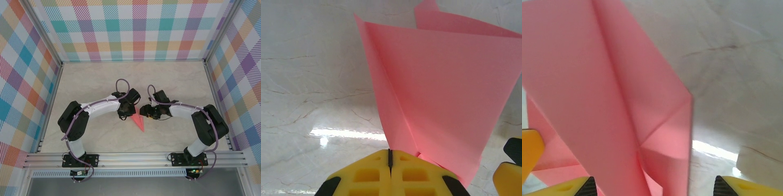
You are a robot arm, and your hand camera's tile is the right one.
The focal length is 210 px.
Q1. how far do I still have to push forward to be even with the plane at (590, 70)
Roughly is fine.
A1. 2 inches.

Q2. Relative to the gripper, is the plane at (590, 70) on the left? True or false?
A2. True.

